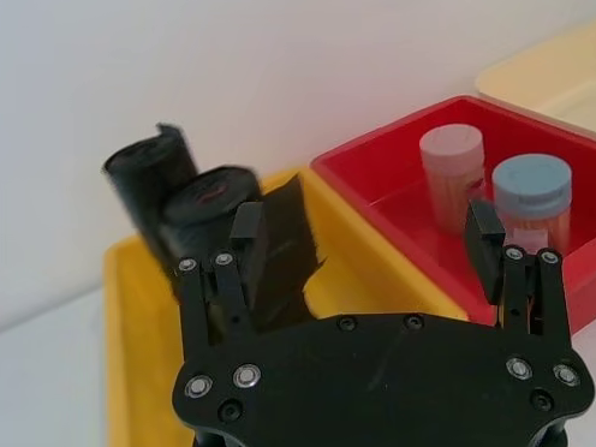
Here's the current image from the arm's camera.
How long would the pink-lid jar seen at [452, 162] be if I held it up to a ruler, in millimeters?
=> 90
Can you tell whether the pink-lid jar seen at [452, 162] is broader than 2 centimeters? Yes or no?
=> Yes.
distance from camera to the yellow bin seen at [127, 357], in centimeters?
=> 27.9
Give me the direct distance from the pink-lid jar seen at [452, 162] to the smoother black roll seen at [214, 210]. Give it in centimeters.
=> 21.1
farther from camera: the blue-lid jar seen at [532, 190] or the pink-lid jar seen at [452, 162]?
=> pink-lid jar
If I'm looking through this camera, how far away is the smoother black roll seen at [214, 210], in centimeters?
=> 20.6
